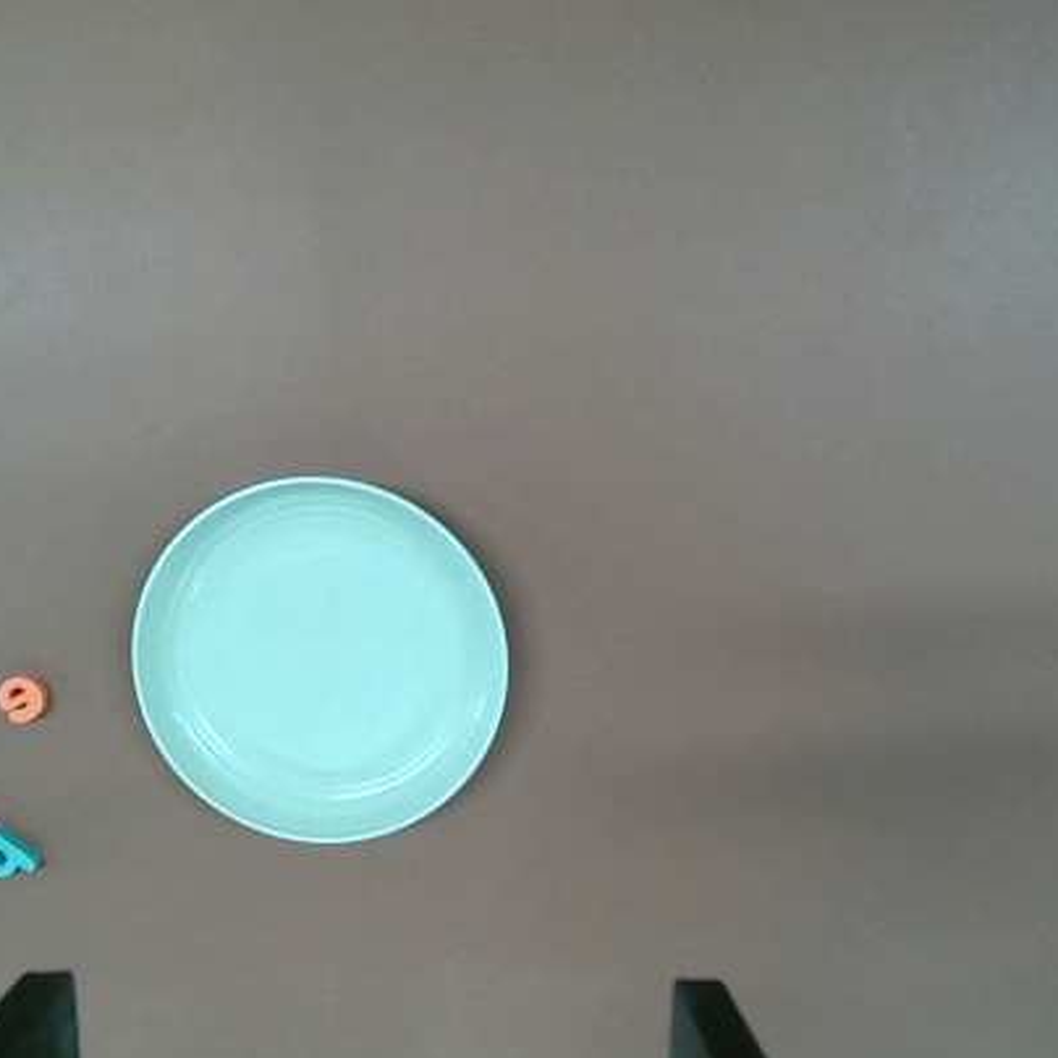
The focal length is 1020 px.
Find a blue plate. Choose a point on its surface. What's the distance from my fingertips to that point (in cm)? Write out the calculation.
Where the fingertips would meet: pixel (384, 1001), depth ≈ 16.4 cm
Blue plate: pixel (320, 648), depth ≈ 55.1 cm
Ahead = object depth - fingertip depth = 55.1 - 16.4 = 38.7 cm
Right of the fingertips ≈ -6.0 cm
Down from the fingertips ≈ -5.1 cm
Straight-line distance = √(ahead² + right² + down²) = √(38.7² + (-6.0)² + (-5.1)²) = 39.5 cm
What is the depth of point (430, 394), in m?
0.527
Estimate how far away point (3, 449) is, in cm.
54.1
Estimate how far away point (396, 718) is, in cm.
55.8
